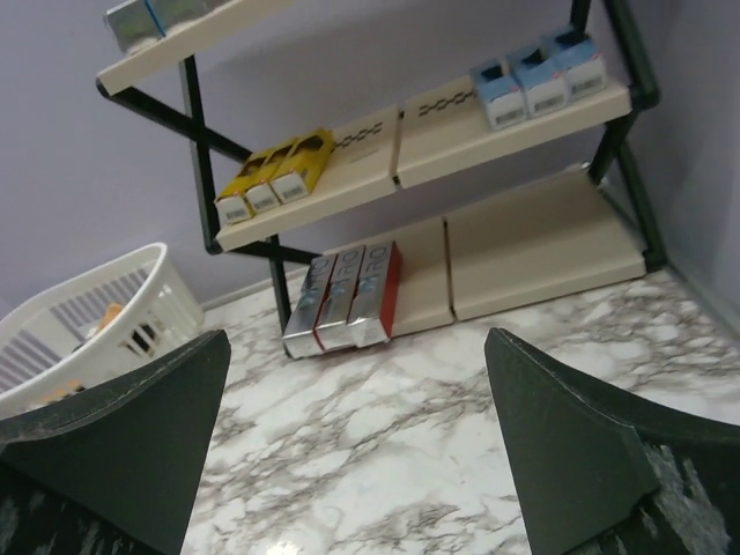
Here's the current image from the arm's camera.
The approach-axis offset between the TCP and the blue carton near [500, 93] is 0.34 m.
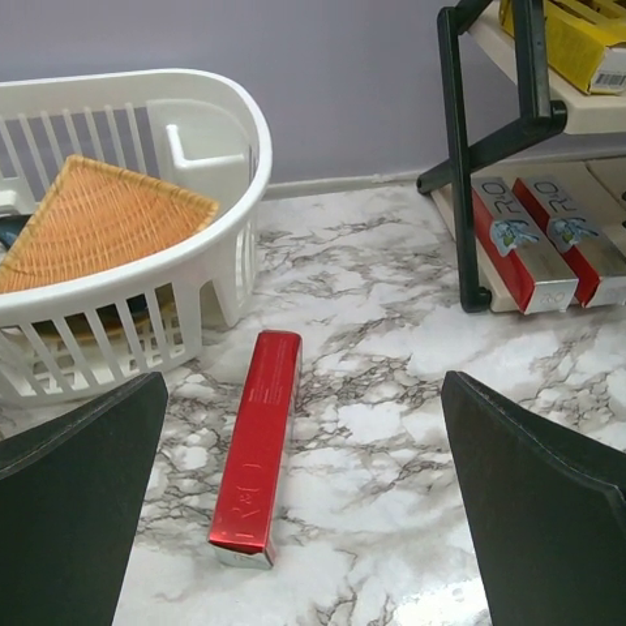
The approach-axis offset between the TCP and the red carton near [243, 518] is 0.04 m.
